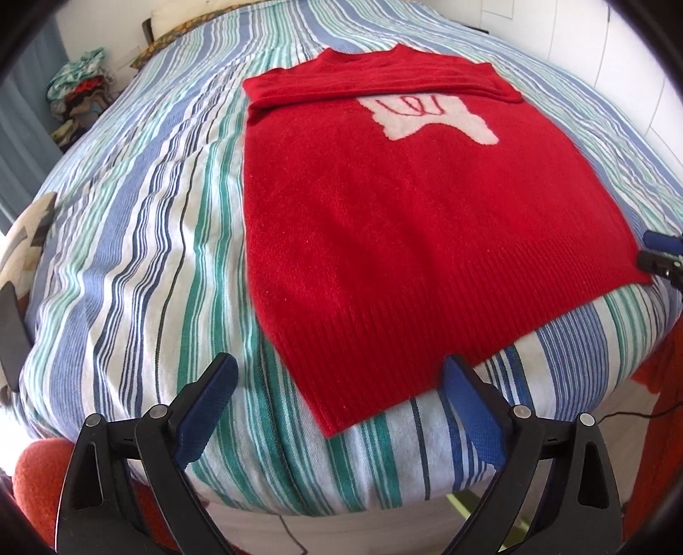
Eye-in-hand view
* **farthest of pixel column 377, row 68 and pixel column 388, row 185:** pixel column 377, row 68
* **depth to pixel column 386, row 106 (cm):** 21.5
* **pixel column 373, row 465 camera depth (cm):** 8.9
* **measured depth of pixel column 180, row 220 (cm):** 17.3
* **pixel column 399, row 335 camera range (cm):** 11.1
* **viewer distance to pixel column 442, row 191 (cm):** 15.1
* **Euclidean pixel column 373, row 465–pixel column 180, row 220 (cm):** 20.1
